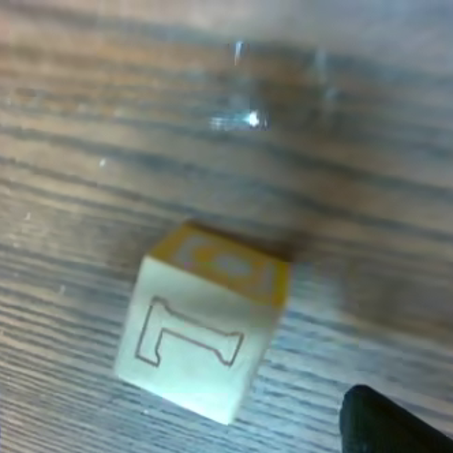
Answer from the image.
Q: In the picture from the camera on the wrist, what's the up/down difference between the outlined letter at pixel [205, 328] and the gripper's direction line in centimeters? Return JSON. Count down as positive.
A: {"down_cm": -1.8}
Q: Left/right offset of the outlined letter at pixel [205, 328] with respect to the end effector in centimeters? Return JSON. Use signs: + is right.
A: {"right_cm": 0.5}
